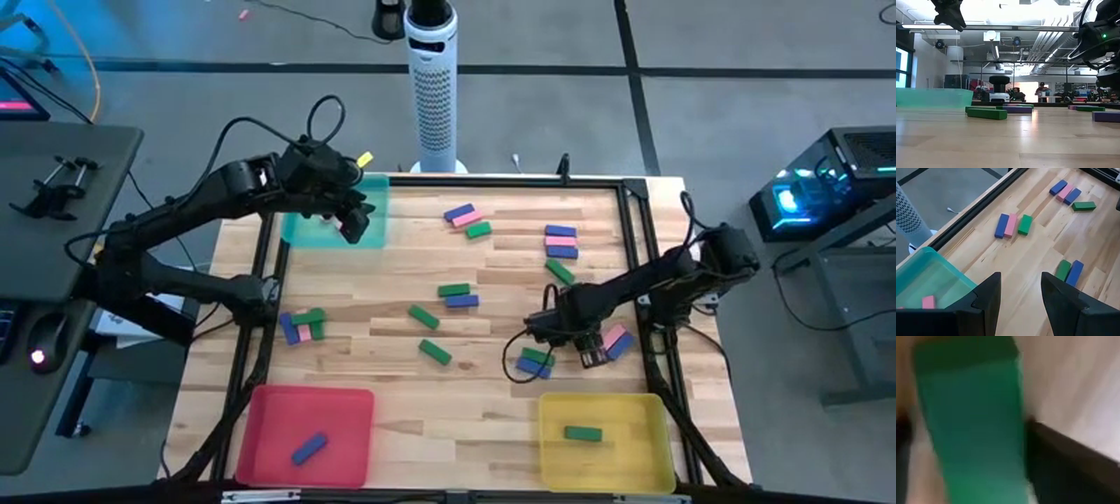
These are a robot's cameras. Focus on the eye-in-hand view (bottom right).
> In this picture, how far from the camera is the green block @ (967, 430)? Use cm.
8.9 centimetres
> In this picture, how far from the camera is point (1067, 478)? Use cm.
8.6 centimetres
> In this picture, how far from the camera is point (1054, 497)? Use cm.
9.2 centimetres
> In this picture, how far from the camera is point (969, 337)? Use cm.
8.3 centimetres
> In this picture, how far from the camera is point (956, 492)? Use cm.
10.4 centimetres
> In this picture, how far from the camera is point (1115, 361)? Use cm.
9.9 centimetres
